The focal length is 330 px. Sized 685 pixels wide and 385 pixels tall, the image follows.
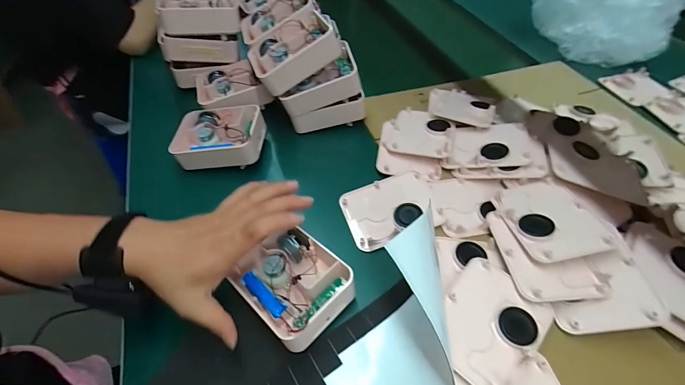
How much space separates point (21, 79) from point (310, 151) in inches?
66.12

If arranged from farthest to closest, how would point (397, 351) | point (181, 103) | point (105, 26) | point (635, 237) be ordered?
point (105, 26)
point (181, 103)
point (635, 237)
point (397, 351)

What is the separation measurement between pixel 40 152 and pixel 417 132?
186.9 cm

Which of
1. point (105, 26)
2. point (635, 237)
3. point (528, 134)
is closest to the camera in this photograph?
point (635, 237)

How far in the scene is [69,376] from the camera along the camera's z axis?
1.221ft

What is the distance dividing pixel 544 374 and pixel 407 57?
89.0cm

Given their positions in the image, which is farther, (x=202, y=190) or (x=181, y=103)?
(x=181, y=103)

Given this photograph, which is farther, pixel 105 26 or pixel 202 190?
pixel 105 26

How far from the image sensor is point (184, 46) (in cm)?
55.9

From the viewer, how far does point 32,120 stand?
1511mm

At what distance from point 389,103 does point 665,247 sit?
44.3 centimetres

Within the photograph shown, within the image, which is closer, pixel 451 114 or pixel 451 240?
pixel 451 240

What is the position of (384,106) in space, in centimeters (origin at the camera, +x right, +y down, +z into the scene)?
(8.0, -16.4, 62.6)

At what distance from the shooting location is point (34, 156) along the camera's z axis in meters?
1.556

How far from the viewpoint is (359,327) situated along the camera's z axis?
363 millimetres

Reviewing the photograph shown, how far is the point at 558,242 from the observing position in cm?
37.9

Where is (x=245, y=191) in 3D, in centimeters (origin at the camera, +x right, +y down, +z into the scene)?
(-10.4, -0.1, 35.1)

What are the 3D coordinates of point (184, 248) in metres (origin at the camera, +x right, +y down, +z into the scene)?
(-0.147, 0.052, 0.304)

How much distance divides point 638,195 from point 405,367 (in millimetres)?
377

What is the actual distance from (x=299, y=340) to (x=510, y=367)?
0.210 m

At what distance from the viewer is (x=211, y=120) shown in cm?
52.0

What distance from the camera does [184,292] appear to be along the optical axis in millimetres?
300

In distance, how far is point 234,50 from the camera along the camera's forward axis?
1.919 ft
